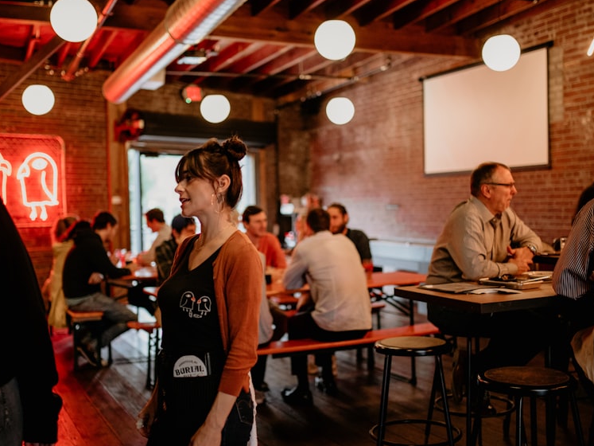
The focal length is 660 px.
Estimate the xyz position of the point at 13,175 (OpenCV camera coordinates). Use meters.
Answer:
(-4.09, -0.68, 9.39)

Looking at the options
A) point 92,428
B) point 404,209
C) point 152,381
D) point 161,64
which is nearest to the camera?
point 92,428

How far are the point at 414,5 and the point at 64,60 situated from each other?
17.3ft

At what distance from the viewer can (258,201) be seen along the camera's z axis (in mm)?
12202

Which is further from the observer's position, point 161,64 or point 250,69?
point 250,69

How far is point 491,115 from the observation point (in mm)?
8091

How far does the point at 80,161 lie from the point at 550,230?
6.80 meters

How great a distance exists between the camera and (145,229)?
38.8 ft

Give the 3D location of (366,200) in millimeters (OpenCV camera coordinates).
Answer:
(1113, -365, 10598)

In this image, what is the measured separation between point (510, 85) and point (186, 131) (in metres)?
5.45

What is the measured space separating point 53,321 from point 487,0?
18.8ft

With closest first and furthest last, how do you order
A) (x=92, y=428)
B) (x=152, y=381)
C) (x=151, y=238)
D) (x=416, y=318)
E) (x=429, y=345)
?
(x=429, y=345), (x=92, y=428), (x=152, y=381), (x=416, y=318), (x=151, y=238)

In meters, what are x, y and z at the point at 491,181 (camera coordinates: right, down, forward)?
(1.18, -0.25, 4.01)

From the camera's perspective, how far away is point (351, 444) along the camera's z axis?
3942 mm

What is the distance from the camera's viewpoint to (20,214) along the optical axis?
9.50m

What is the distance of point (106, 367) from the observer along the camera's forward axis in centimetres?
604

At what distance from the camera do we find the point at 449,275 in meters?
4.08

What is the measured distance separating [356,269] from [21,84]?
23.2ft

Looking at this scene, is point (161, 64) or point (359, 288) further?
point (161, 64)

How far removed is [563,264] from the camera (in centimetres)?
302

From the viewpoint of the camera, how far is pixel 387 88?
32.9 ft

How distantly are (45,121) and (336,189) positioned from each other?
16.0ft

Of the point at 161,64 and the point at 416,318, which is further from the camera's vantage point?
the point at 416,318
